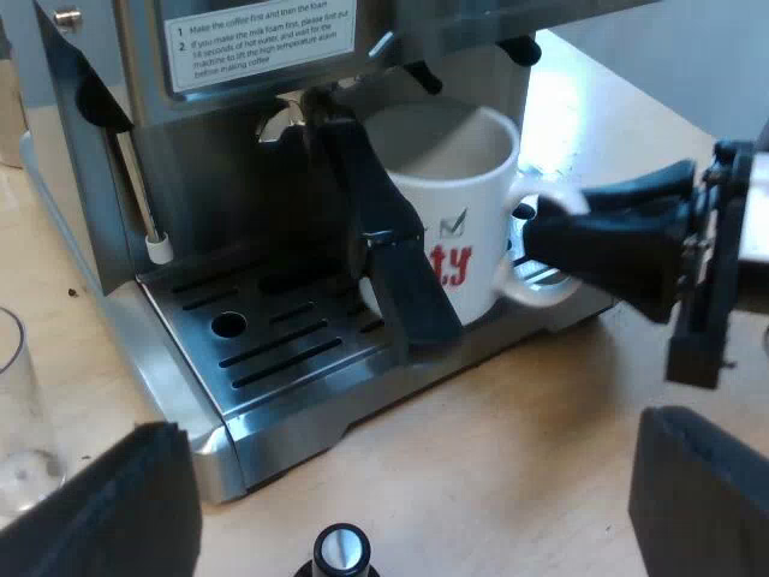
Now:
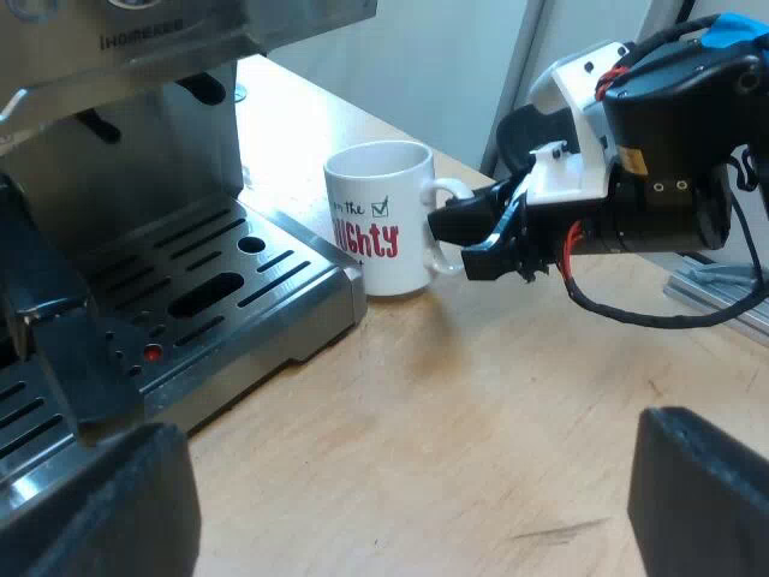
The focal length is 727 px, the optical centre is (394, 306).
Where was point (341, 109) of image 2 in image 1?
[619, 87]
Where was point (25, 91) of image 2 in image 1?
[392, 34]
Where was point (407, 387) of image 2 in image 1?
[658, 381]
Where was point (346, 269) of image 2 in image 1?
hidden
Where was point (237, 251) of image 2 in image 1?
[511, 215]
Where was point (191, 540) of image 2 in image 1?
on the gripper
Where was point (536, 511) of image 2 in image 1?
out of view
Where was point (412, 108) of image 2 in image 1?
[675, 95]
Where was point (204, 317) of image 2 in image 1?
hidden
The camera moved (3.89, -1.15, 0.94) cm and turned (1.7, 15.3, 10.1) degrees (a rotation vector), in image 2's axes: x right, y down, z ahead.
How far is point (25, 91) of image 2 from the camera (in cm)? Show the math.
Match in image 1: (392, 34)
Lens distortion: small
Corrected for the turn = (392, 34) rotated by (-1.7, -15.3, -10.1) degrees = (146, 69)
Disparity in x = 146 − 25 = 121 px
Pixels from centre = 146 − 394 = -248 px
Depth = (focal length × move right − pixels from centre × move ahead) / disparity = (727 × 3.89 − (-248) × 0.94) / 121 = (2828.03 − (-233.12)) / 121 = 3061.15 / 121 = 25.3 cm
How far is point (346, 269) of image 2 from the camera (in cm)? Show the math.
Match in image 1: hidden, so can't triangulate
Depth ≈ 50.0 cm
